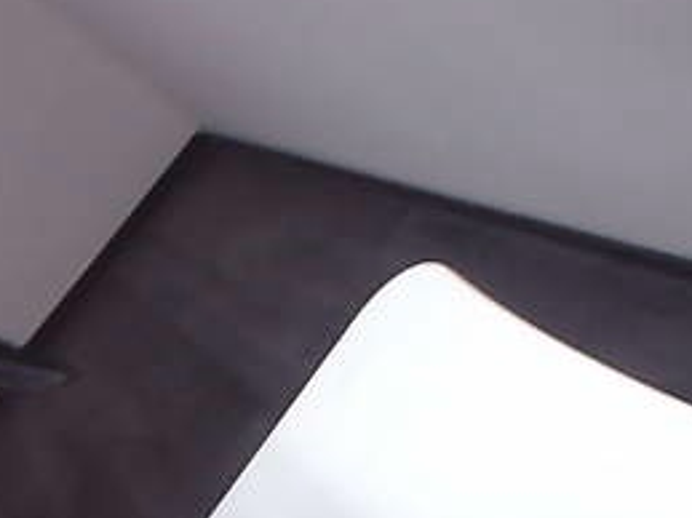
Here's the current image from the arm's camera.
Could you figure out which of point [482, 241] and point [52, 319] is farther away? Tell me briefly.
Point [52, 319] is the farther one.
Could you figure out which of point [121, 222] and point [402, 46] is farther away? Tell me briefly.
Point [121, 222] is the farther one.
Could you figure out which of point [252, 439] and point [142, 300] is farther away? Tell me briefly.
Point [142, 300] is the farther one.
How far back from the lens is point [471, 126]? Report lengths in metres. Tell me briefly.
Around 1.76 m.
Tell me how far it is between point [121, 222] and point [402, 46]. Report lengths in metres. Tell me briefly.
It comes to 1.89 m.
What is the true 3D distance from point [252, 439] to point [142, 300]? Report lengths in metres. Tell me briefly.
Approximately 0.99 m.
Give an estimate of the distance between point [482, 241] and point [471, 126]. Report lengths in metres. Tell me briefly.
0.44 m or so.
